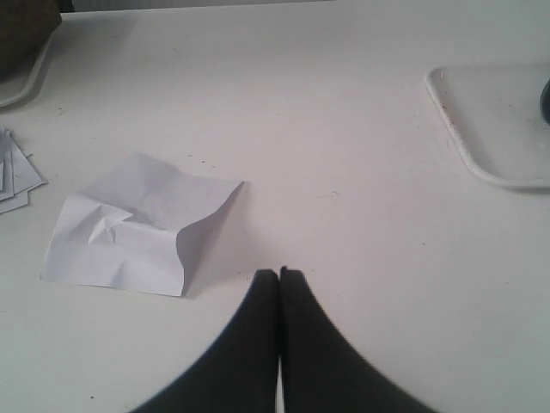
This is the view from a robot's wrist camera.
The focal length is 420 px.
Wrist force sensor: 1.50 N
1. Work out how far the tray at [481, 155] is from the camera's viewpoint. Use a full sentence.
The tray at [481, 155] lies at roughly 0.364m from the camera.
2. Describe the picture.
A dark gripper points over a pale tabletop with a creased white sheet, a few small flat pieces at the left edge, and partly visible trays on both sides.
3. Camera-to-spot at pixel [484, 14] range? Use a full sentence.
The camera is separated from the spot at pixel [484, 14] by 0.580m.
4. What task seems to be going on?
The robot seems to be handling or tidying items on a table, though the exact task isn't clear.
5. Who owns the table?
Can't tell from the photo.
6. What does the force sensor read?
1.50 N
